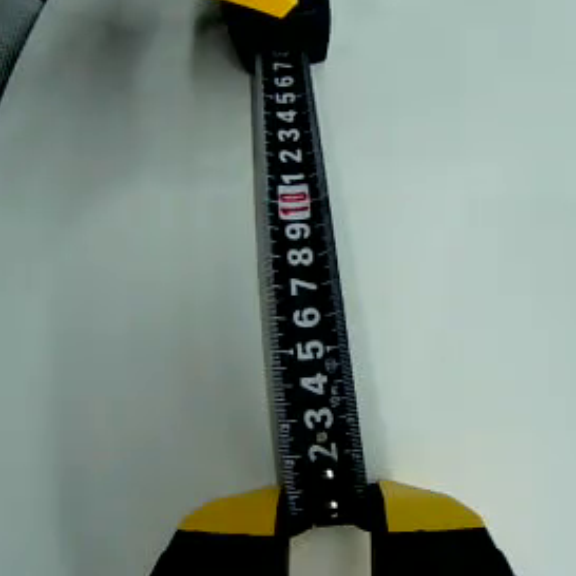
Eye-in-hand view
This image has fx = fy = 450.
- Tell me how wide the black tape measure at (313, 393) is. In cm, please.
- Approximately 2.3 cm.
